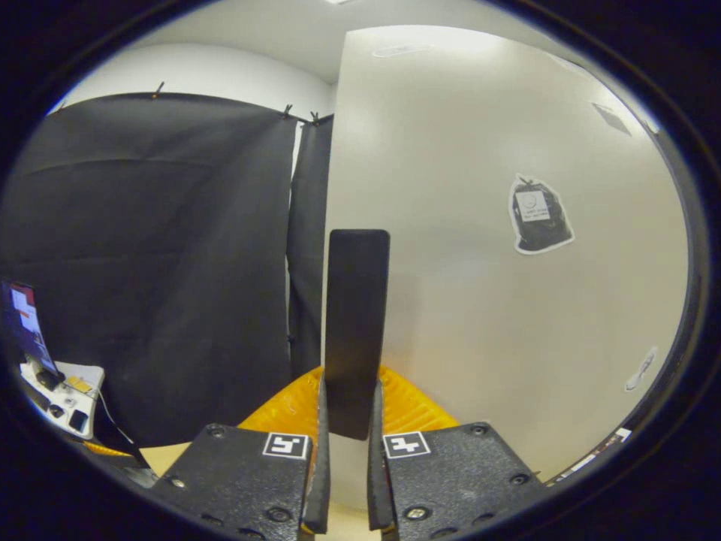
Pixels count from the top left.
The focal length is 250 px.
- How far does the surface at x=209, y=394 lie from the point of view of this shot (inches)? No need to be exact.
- 24 inches
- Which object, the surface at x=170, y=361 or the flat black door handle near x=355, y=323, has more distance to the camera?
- the surface at x=170, y=361
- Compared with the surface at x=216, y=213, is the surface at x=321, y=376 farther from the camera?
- no
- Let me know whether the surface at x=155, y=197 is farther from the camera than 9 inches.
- yes
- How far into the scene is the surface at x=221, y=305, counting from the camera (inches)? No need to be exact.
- 27 inches
